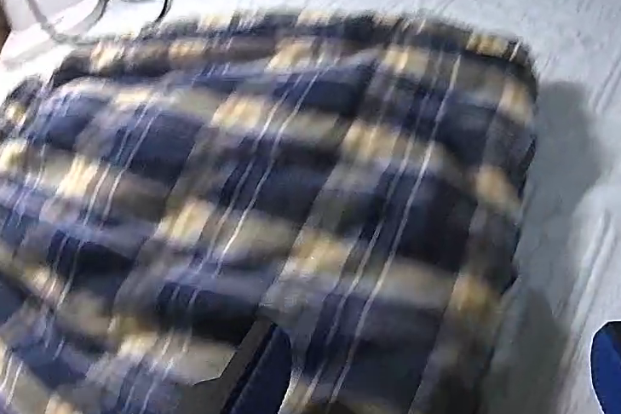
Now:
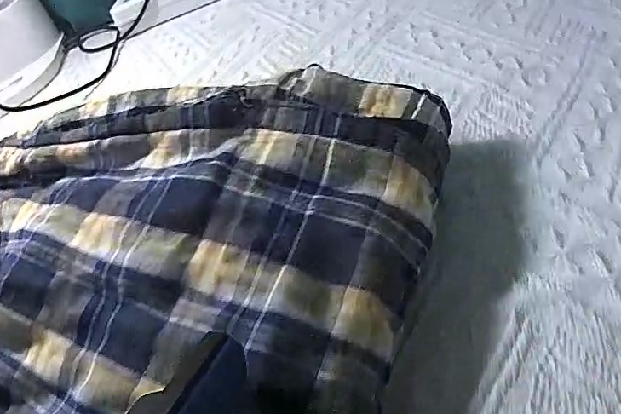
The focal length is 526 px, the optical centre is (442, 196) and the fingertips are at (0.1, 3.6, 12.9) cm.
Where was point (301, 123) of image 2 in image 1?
[424, 50]
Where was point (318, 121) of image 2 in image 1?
[439, 49]
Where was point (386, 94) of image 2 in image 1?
[490, 37]
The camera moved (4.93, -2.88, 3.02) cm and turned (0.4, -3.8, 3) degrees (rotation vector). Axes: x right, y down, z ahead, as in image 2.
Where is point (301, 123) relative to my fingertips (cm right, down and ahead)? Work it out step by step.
Same point in image 1: (424, 50)
Lens distortion: small
With the camera's turn undone = (424, 50) rotated by (-0.4, 3.8, -3) degrees = (451, 54)
Shift in x = 451 − 301 = 150 px
Pixels from centre = 451 − 442 = 9 px
Depth = (focal length × move right − pixels from centre × move ahead) / shift = (526 × 4.93 − 9 × 3.02) / 150 = (2593.18 − 27.18) / 150 = 2566 / 150 = 17.1 cm
Right of the camera ≈ -4.8 cm
Down from the camera ≈ -2.4 cm
From the fingertips = (right, down, depth) − fingertips = (-4.8, -2.4, 17.1) − (0.1, 3.6, 12.9) = (-4.9, -6.0, 4.2) cm
Between the fingers? no
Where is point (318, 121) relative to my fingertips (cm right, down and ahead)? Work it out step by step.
Same point in image 1: (439, 49)
Lens distortion: small
With the camera's turn undone = (439, 49) rotated by (-0.4, 3.8, -3) degrees = (466, 52)
Shift in x = 466 − 318 = 148 px
Pixels from centre = 466 − 442 = 24 px
Depth = (focal length × move right − pixels from centre × move ahead) / shift = (526 × 4.93 − 24 × 3.02) / 148 = (2593.18 − 72.48) / 148 = 2520.7 / 148 = 17.0 cm
Right of the camera = (x − centre x) × depth / focal length = (318 − 442) × 17.0 / 526 = -4.0 cm
Down from the camera = (y − centre y) × depth / focal length = (121 − 196) × 17.0 / 526 = -2.4 cm
From the fingertips = (right, down, depth) − fingertips = (-4.0, -2.4, 17.0) − (0.1, 3.6, 12.9) = (-4.1, -6.0, 4.1) cm
Between the fingers? no
